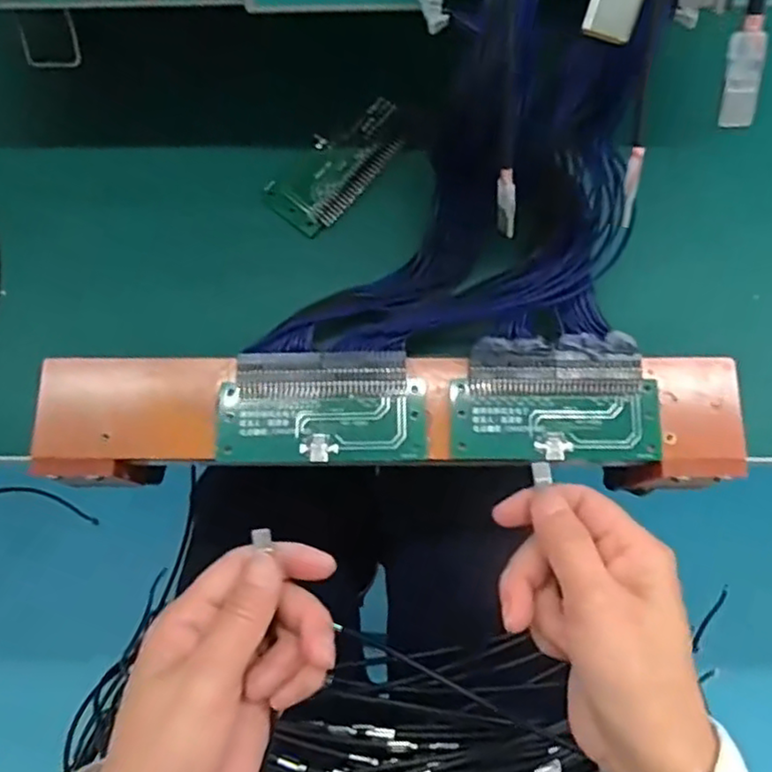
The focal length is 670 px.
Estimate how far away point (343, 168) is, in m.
0.355
